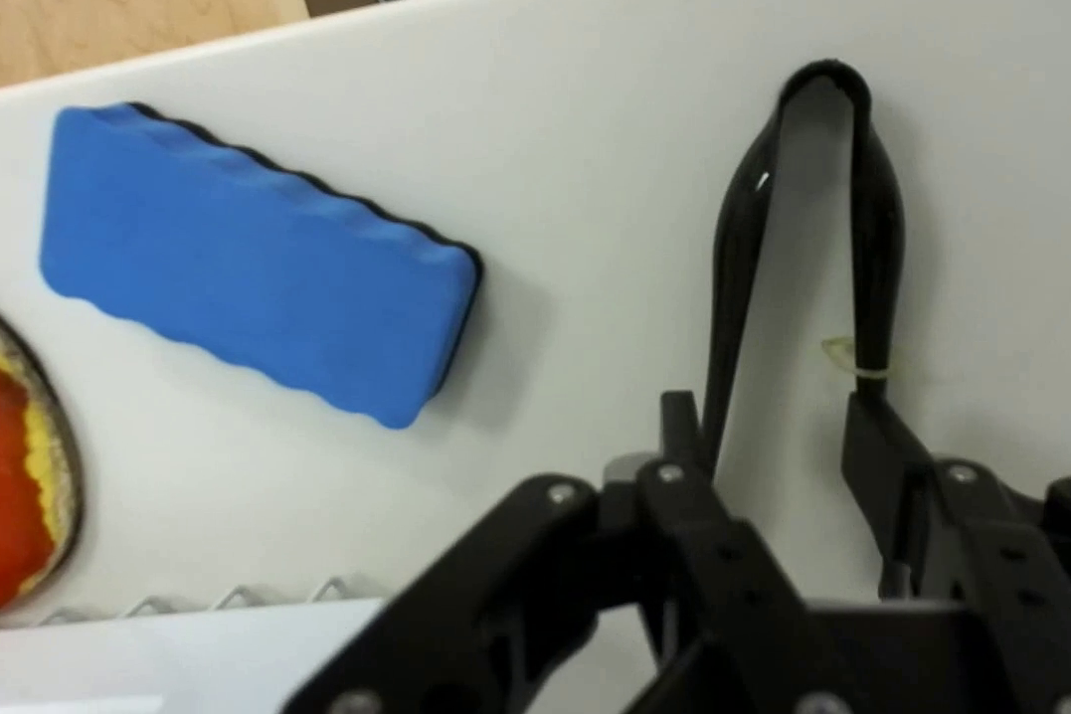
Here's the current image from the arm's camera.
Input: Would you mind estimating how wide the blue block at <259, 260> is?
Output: roughly 53 millimeters
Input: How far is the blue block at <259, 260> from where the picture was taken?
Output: roughly 188 millimeters
